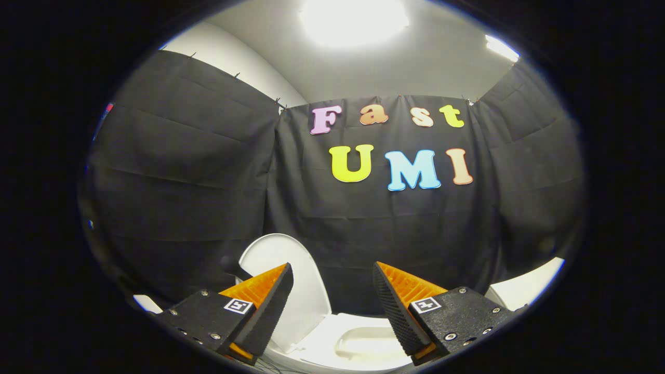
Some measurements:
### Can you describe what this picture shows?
A fisheye view from a gripper shows its two orange and black fingers in front of a white toilet, with black curtains behind it carrying colourful letters that spell "Fast UMI".

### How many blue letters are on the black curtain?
Just one.

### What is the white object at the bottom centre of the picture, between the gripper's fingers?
It is a white toilet with its lid raised.

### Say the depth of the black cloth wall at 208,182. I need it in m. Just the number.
0.792

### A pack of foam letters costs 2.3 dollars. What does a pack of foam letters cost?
A pack of foam letters costs 2.3 dollars.

